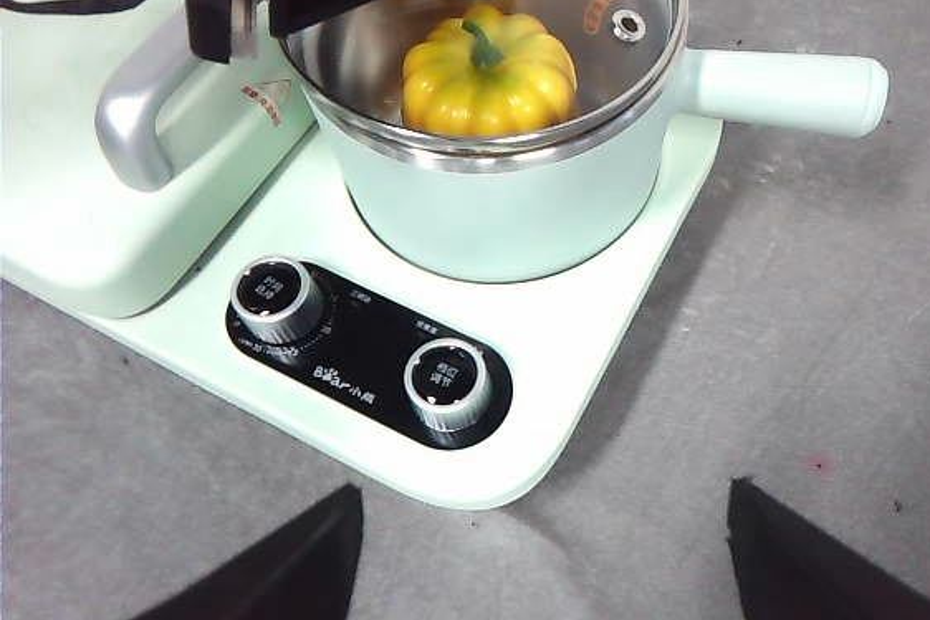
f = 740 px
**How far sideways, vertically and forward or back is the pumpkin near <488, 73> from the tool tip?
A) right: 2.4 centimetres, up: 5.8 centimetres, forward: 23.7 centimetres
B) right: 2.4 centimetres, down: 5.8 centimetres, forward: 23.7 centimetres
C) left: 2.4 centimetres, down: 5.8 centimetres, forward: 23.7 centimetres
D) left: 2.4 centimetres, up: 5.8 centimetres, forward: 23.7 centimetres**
D) left: 2.4 centimetres, up: 5.8 centimetres, forward: 23.7 centimetres

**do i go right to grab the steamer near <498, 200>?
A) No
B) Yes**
A) No

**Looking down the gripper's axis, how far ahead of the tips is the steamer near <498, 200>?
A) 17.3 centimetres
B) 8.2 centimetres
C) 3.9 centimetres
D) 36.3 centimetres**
A) 17.3 centimetres

